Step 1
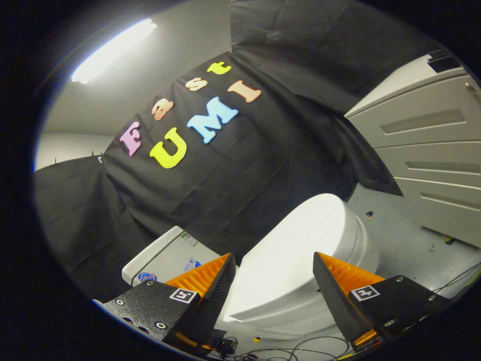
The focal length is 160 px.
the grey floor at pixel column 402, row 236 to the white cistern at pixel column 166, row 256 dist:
79.2 cm
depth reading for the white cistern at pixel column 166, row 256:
38.7 cm
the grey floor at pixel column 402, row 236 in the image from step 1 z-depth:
33.7 cm
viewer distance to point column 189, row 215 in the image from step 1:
114.8 cm
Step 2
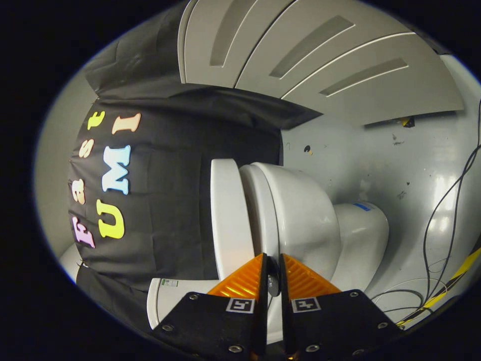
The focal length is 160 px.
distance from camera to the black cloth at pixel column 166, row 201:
95.8 cm
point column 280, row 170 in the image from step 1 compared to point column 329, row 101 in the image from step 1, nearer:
Point column 329, row 101 in the image from step 1
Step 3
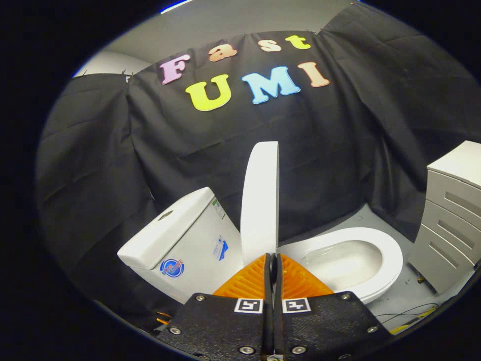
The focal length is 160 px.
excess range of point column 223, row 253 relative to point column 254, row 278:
26.7 cm
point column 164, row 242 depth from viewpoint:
23.5 cm
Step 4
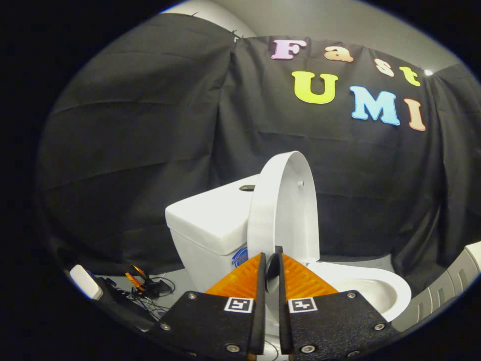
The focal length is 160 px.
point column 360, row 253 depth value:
81.8 cm
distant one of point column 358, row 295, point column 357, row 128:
Point column 357, row 128
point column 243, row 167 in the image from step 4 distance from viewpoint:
106.7 cm
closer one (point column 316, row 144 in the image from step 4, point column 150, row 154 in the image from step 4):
Point column 150, row 154 in the image from step 4
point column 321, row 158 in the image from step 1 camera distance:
100.6 cm
